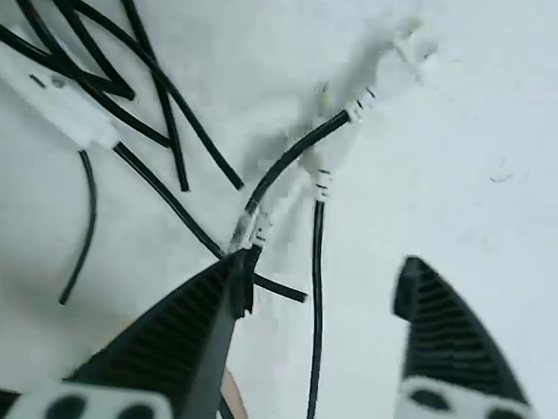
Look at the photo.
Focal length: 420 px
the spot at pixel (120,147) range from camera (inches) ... 7.7
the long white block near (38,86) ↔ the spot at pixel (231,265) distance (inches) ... 4.6
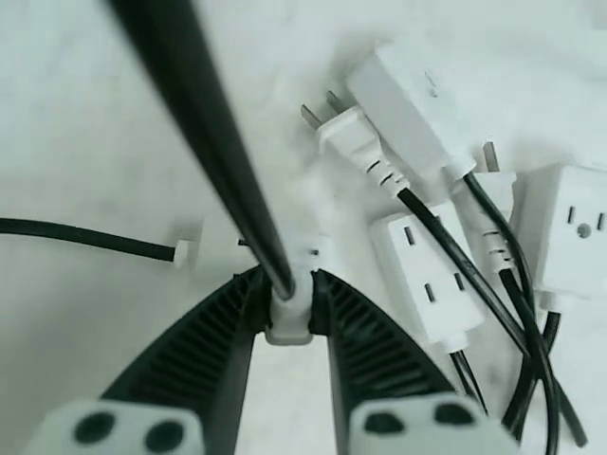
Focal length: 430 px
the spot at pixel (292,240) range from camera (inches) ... 6.5
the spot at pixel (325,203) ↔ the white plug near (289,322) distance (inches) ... 2.4
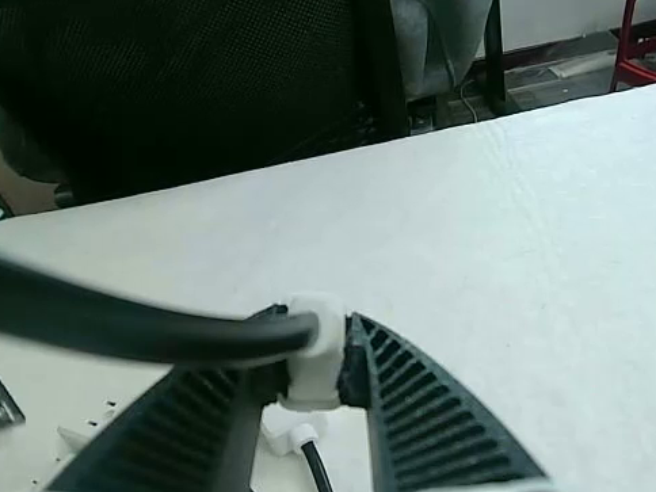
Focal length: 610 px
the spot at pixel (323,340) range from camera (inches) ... 4.7
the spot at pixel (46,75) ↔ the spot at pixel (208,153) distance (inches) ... 6.6
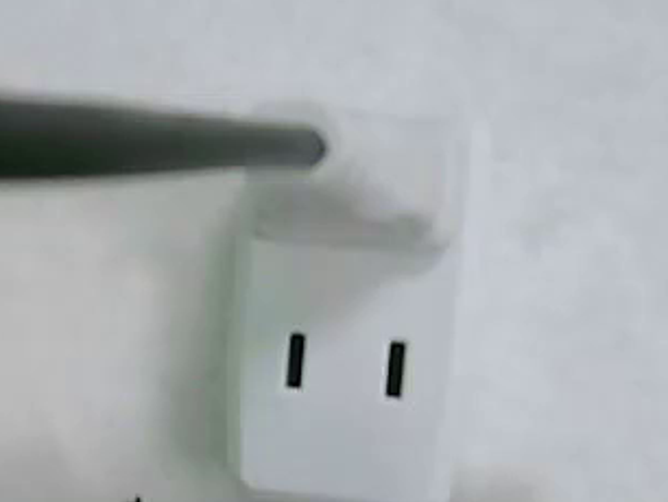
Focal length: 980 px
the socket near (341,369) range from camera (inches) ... 5.1
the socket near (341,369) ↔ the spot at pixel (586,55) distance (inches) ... 2.1
